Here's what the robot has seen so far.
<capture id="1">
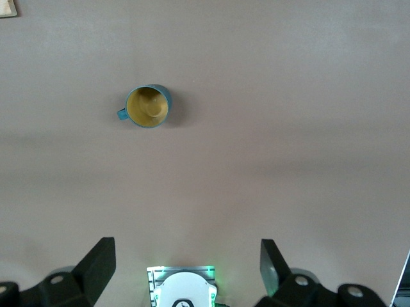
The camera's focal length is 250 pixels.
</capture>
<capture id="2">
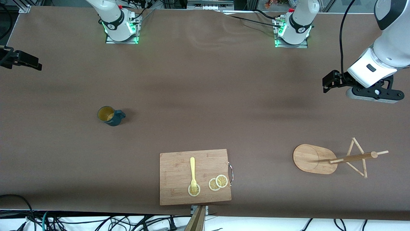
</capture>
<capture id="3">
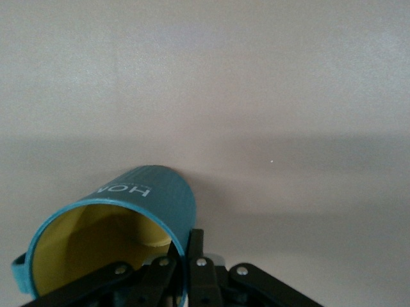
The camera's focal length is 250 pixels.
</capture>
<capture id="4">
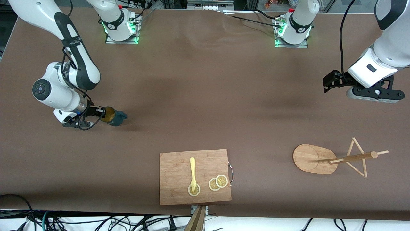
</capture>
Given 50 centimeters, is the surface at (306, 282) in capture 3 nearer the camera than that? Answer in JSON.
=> {"value": true}
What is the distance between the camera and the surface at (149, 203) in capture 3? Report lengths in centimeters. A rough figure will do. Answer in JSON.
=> {"value_cm": 12}
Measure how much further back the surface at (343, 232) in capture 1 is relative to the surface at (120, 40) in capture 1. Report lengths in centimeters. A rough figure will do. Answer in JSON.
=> {"value_cm": 18}
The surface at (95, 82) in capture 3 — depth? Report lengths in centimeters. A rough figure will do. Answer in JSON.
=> {"value_cm": 20}
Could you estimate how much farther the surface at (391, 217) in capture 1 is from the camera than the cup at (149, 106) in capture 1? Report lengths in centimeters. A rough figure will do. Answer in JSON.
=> {"value_cm": 12}
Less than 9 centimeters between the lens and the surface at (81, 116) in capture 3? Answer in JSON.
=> {"value": false}
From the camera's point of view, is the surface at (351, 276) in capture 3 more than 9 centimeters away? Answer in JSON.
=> {"value": true}
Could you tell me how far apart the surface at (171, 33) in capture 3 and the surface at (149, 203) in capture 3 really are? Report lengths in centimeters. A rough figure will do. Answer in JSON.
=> {"value_cm": 13}
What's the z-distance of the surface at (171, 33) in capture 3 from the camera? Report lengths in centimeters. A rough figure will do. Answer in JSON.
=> {"value_cm": 19}
